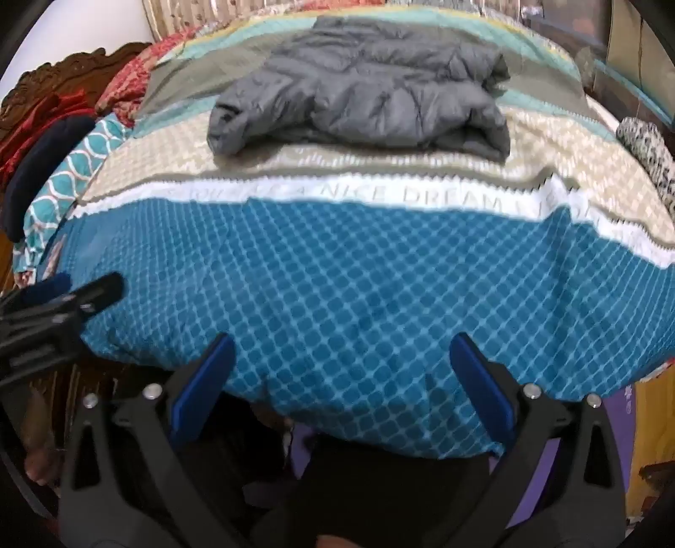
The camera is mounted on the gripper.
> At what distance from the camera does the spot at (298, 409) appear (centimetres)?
14.7
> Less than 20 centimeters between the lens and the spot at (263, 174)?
No.
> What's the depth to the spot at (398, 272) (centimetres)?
18.6
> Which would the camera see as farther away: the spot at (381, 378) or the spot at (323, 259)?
spot at (323, 259)
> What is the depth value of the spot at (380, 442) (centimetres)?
12.7
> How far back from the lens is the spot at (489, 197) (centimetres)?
21.4
